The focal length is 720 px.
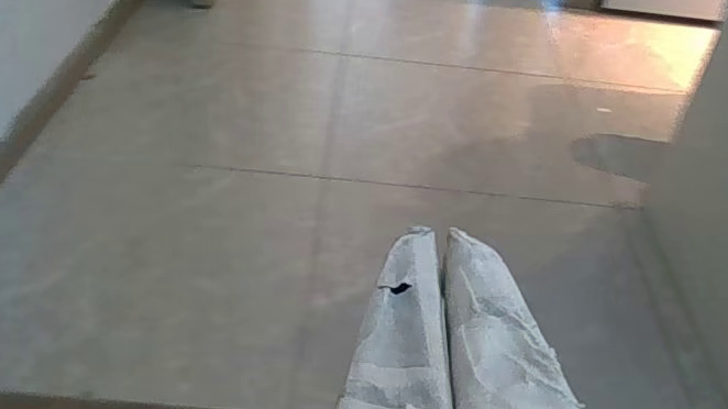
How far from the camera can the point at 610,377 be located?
1.091 metres

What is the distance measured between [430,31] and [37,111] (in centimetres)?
114.2

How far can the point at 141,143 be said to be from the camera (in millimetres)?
1516

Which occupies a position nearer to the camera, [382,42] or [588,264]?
[588,264]

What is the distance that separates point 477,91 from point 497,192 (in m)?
0.464

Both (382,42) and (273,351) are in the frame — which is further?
(382,42)

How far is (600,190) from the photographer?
153.9 centimetres

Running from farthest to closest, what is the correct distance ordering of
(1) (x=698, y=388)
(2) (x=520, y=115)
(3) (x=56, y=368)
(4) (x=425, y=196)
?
1. (2) (x=520, y=115)
2. (4) (x=425, y=196)
3. (1) (x=698, y=388)
4. (3) (x=56, y=368)

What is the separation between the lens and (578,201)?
1.490 metres

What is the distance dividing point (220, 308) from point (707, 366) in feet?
2.610

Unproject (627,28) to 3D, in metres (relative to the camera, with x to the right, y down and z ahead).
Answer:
(0.842, -0.556, 2.349)

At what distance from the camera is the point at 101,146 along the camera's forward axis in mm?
1493

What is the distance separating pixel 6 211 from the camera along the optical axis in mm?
1288

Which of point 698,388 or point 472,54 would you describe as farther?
point 472,54

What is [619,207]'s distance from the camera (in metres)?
1.490

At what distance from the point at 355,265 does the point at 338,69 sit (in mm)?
784

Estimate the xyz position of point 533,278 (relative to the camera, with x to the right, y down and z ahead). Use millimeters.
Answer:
(304, 135, 1269)

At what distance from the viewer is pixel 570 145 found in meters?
1.681

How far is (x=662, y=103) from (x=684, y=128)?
60.5 centimetres

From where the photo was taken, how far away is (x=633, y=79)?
6.666 feet

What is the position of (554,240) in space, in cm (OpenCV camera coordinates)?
(36.7, 7.2, 137.3)

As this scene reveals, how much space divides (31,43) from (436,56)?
1029mm

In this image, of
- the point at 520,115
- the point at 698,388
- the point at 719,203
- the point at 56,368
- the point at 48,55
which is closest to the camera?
the point at 56,368
